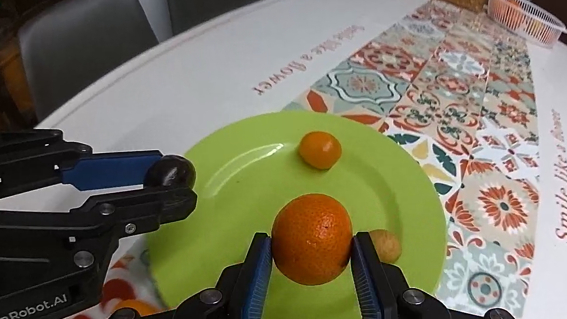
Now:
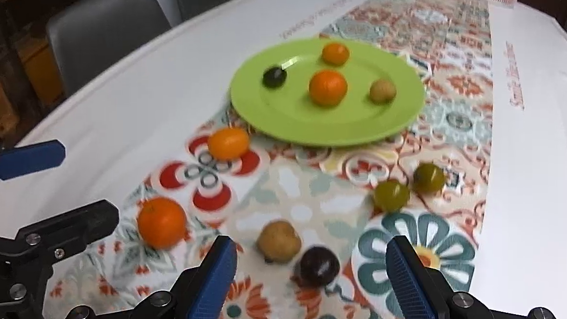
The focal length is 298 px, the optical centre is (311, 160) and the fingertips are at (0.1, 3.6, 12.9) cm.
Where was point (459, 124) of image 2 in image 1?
[484, 293]
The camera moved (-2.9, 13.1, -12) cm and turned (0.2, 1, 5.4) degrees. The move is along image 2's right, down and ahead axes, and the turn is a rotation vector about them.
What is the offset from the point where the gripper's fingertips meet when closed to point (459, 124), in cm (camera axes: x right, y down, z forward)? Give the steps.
Same point in image 1: (484, 293)
Lens distortion: too large to triangulate
Estimated depth ~ 30.6 cm
Right of the camera ~ 16.7 cm
Down from the camera ~ -4.0 cm
From the fingertips = (right, down, depth) - fingertips = (16.7, -4.0, 30.6) - (0.1, 3.6, 12.9) = (16.6, -7.6, 17.7) cm
Is that point where the fingertips would close? no
